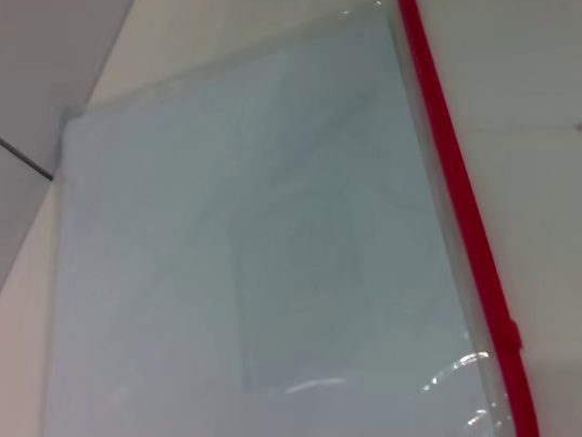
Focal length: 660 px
Which of pixel 184,60 or the zipper at 468,213 is the shorter distance from the camera?
[A] the zipper at 468,213
[B] pixel 184,60
A
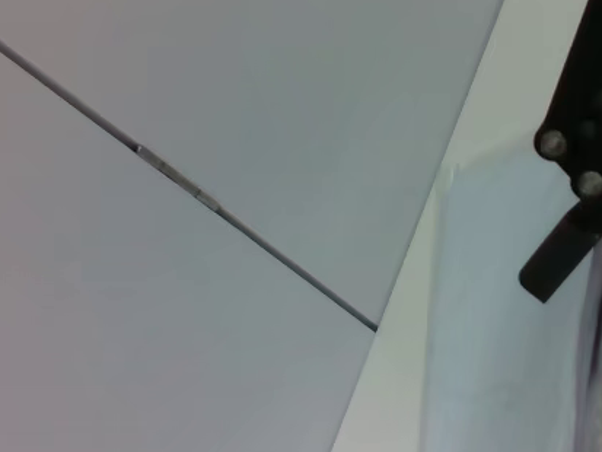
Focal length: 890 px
Which of the red document bag at 509,414 or pixel 411,181 is the shorter distance from the camera?
[A] the red document bag at 509,414
[B] pixel 411,181
A
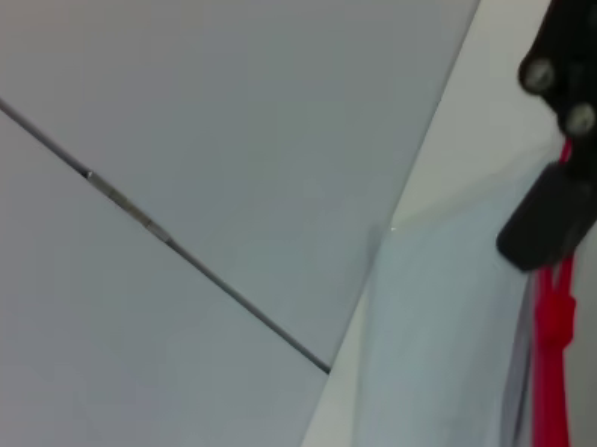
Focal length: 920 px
Which of pixel 371,47 or pixel 195,320 is the shorter distance from the camera?
[A] pixel 371,47
[B] pixel 195,320
B
